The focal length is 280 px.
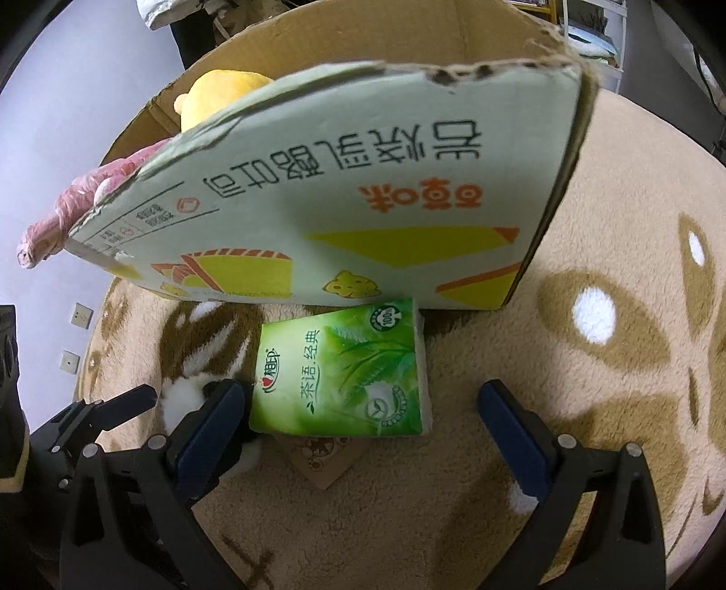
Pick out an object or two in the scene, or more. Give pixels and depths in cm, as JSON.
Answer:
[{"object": "cardboard box", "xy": [363, 218], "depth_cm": 6.4}, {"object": "green tissue pack", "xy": [345, 370], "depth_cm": 10.1}, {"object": "yellow plush", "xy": [218, 95], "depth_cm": 10.7}]

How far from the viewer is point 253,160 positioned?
4.5 centimetres

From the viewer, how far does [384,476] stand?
109 mm

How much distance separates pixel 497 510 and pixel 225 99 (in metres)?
0.24

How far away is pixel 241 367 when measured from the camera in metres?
0.16

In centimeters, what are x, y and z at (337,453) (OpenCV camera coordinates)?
(-1.2, 7.2, 11.9)

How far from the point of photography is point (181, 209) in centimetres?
6.1

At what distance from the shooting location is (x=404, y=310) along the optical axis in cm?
10.6

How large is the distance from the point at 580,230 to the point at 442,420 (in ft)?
0.41

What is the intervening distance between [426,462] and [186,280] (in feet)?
0.49

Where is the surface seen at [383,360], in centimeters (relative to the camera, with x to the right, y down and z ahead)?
(0.7, 2.1, 9.8)

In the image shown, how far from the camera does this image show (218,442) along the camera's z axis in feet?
0.26

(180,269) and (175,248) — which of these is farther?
(180,269)

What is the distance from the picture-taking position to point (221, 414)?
0.09m

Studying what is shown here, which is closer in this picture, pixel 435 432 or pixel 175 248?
pixel 175 248

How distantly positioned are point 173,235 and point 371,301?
8.5 centimetres

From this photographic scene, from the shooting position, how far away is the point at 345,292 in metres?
0.12

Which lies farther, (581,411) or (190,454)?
(581,411)
